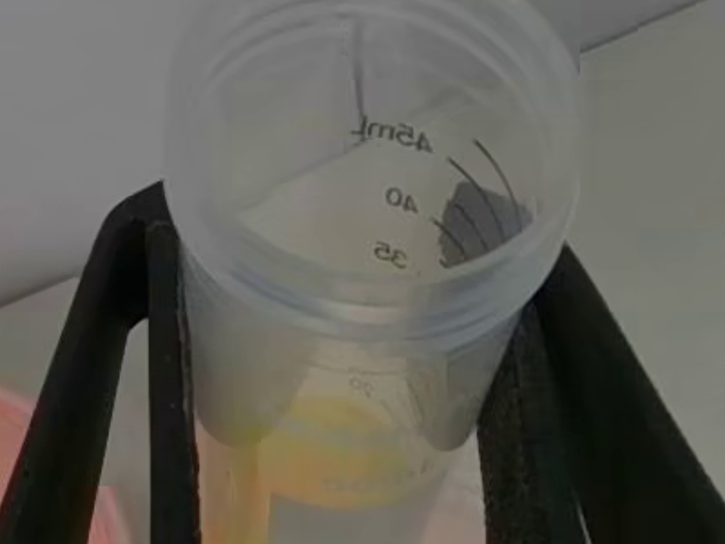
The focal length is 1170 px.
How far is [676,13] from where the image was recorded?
47.7cm

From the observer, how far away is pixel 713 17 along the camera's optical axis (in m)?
0.474

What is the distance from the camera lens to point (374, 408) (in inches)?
4.15

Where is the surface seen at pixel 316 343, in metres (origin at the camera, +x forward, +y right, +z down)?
(0.098, -0.004, 0.006)

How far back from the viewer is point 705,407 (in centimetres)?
37.1

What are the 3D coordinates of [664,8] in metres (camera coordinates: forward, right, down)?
(0.476, 0.117, -0.104)

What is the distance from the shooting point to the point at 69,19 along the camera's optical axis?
1.123ft

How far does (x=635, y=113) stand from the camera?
44.6 cm

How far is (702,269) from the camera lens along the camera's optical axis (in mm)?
402

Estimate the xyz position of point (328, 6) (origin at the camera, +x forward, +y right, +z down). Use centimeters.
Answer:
(11.0, -0.3, -2.5)

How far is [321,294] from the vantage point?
0.309 feet

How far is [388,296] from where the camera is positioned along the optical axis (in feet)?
0.309
